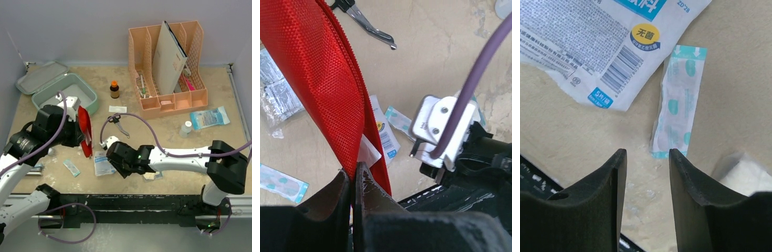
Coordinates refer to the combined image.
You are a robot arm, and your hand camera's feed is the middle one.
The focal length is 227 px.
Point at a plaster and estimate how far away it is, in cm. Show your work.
Location: (276, 180)
Edge pixels: (272, 192), (280, 171)
Size in the image = √((280 − 272)² + (192 − 171)²) = 22 px
Real size ≈ 3.3 cm
Distance from the camera = focal length × real size / size in the image = 227 × 3.3 / 22 = 34.0 cm
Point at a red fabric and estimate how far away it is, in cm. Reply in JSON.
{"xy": [316, 79], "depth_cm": 9.4}
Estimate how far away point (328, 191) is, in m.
0.095
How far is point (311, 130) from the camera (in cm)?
35.1
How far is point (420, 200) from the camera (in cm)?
40.8
